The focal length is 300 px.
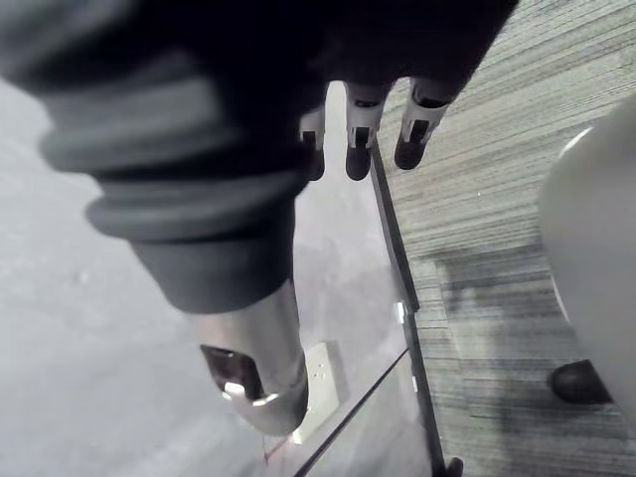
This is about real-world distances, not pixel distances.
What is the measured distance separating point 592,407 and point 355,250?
473 millimetres

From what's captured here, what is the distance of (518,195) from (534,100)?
159 mm

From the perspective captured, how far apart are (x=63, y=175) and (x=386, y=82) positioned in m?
0.215

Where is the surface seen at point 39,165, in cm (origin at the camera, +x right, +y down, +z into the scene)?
(-16.9, -5.1, 18.5)

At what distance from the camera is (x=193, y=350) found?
0.801ft

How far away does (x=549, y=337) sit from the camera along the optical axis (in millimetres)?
515

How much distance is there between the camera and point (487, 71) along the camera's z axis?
21.32 inches

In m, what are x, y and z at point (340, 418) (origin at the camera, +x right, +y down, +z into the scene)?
(0.039, 0.219, 0.383)

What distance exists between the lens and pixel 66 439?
0.169 meters

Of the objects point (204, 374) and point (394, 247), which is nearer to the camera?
point (204, 374)

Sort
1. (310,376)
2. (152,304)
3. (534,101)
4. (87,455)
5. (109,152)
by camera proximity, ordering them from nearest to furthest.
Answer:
(109,152)
(87,455)
(152,304)
(310,376)
(534,101)

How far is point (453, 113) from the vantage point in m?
0.577

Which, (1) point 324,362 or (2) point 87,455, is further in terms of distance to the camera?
(1) point 324,362

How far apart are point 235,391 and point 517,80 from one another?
26.26 inches

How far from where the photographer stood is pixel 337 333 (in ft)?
1.379

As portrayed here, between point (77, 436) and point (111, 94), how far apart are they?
0.715ft

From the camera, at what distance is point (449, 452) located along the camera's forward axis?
24.70 inches

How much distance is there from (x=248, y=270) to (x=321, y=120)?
0.094 metres

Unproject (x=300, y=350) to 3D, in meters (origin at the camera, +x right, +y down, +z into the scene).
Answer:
(-0.002, 0.027, 0.078)

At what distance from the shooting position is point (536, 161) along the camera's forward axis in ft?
1.672

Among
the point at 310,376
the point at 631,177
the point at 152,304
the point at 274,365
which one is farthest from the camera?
the point at 310,376

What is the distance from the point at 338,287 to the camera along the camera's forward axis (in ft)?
1.457

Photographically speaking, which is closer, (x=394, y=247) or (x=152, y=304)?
(x=152, y=304)
